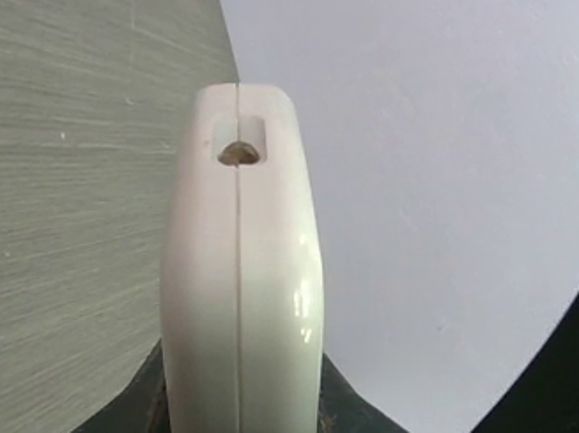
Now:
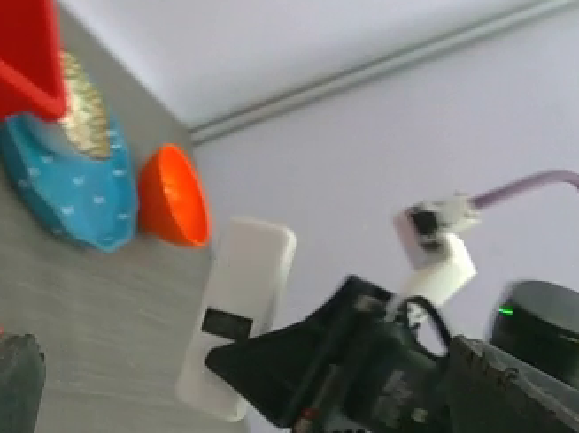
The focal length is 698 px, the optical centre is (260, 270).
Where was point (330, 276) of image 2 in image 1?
out of view
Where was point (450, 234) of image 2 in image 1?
out of view
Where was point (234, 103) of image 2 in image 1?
out of view
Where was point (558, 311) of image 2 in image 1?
out of view
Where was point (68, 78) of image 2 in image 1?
out of view
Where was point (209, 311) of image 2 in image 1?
moved
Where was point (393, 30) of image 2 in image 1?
out of view
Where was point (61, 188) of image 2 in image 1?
out of view
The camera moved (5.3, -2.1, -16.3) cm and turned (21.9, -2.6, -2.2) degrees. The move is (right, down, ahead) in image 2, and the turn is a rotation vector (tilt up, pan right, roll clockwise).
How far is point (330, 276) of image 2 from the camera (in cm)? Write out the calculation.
Match in image 1: out of view, so can't triangulate
Estimated depth ≈ 91.9 cm
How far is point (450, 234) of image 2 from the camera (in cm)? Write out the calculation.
Match in image 1: out of view, so can't triangulate
Estimated depth ≈ 39.2 cm
